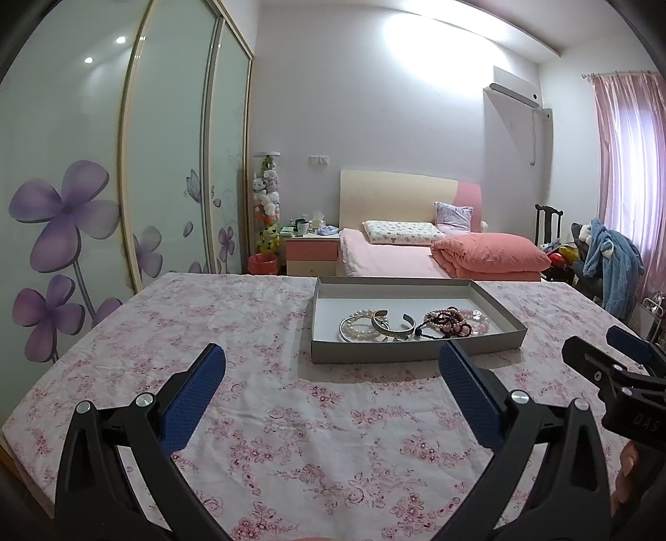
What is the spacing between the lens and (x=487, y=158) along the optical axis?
2.24 m

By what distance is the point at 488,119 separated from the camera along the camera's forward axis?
209.5 centimetres

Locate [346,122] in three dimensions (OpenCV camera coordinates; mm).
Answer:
(129, -1390, 2130)

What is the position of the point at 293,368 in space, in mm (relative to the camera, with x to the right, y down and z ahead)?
(-48, 120, 298)

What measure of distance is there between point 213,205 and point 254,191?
602 mm

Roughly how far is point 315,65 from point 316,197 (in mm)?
1371

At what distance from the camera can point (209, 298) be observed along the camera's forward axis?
45.9 centimetres

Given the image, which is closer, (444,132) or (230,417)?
(230,417)

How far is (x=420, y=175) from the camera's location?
89.46 inches

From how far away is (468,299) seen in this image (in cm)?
47.9

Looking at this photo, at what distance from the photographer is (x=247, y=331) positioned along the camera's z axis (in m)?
0.37

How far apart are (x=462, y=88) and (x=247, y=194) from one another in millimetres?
2552

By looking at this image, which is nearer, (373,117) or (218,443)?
(218,443)

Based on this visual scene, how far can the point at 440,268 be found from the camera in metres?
1.55

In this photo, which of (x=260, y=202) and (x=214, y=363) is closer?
(x=214, y=363)

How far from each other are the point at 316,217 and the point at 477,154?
186.6cm

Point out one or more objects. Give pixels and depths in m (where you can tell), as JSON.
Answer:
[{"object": "bed", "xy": [416, 258], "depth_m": 1.715}, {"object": "pink bead bracelet", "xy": [475, 318]}, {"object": "dark bead string", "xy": [448, 323]}, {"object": "wardrobe", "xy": [125, 166], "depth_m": 0.642}, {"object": "silver cuff", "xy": [393, 327], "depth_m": 0.390}, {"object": "shallow grey tray", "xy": [416, 354], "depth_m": 0.305}]

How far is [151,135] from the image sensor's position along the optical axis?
817 mm
